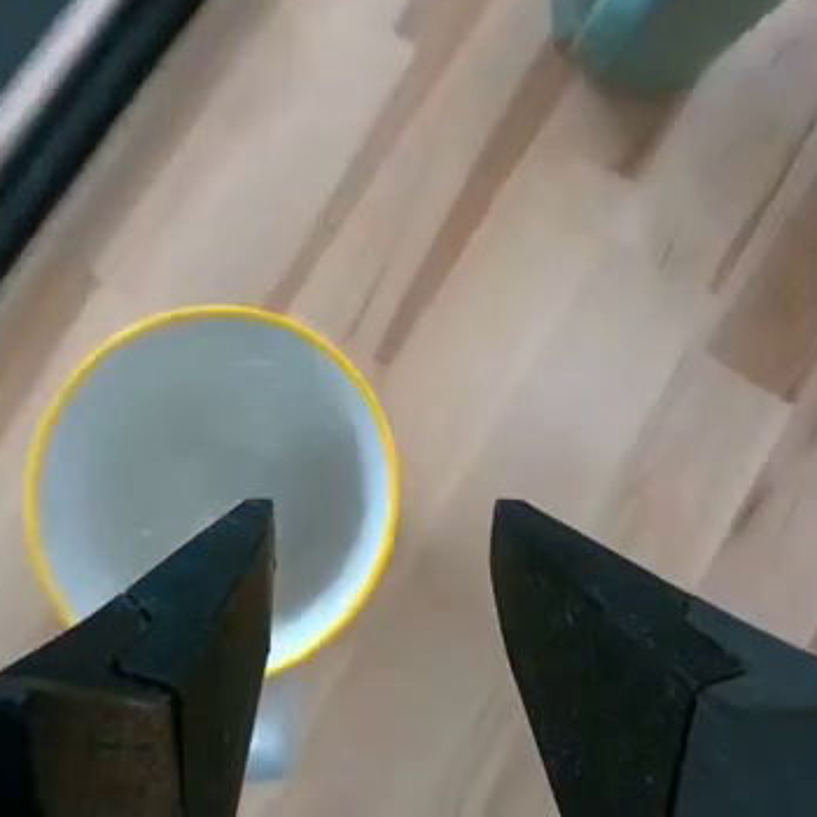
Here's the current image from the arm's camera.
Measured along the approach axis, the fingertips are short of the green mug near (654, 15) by 16 cm.
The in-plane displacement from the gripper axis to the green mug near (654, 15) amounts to 9 cm right and 9 cm up.
